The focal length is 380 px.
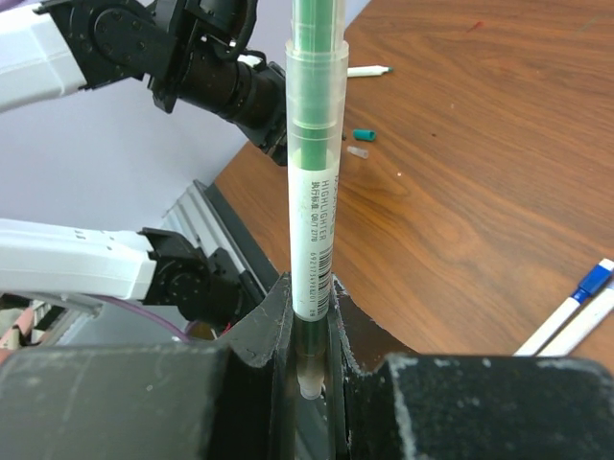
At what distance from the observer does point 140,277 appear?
0.38 meters

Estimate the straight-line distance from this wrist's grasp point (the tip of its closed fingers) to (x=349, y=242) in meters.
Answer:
0.30

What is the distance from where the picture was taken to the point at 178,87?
0.32m

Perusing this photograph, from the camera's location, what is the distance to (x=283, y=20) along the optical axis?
61.4 centimetres

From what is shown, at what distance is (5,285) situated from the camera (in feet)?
1.04

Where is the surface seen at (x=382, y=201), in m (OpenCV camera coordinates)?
(0.080, -0.041, 0.448)

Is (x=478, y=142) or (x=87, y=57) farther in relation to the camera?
(x=478, y=142)

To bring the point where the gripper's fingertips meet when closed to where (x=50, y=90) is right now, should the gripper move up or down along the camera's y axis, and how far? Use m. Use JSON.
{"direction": "up", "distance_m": 0.123}

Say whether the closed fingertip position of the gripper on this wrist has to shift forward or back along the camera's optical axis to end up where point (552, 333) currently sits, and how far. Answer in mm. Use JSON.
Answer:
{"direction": "forward", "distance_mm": 144}

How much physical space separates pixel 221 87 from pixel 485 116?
0.28 m

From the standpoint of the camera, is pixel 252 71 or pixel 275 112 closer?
pixel 252 71

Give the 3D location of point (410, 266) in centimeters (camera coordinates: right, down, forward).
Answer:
(9.9, 3.2, 39.3)

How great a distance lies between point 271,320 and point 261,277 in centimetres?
42.2

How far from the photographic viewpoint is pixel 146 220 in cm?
70.2

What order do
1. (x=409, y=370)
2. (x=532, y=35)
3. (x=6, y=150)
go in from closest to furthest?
(x=409, y=370) < (x=532, y=35) < (x=6, y=150)

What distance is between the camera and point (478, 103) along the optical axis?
16.90 inches

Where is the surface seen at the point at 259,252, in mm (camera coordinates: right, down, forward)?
(-78, 23, 534)

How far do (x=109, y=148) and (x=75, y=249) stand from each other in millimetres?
319

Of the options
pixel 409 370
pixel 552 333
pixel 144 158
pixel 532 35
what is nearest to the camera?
pixel 409 370

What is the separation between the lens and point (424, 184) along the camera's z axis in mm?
425

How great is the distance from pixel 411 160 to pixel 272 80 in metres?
0.18

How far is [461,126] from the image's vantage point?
0.43m

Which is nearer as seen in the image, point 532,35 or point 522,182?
point 522,182

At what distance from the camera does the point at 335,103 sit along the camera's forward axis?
67mm

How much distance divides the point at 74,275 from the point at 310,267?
339 mm

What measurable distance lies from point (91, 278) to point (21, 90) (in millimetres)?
171

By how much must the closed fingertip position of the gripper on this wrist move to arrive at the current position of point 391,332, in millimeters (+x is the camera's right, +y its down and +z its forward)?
(78, 78, 227)
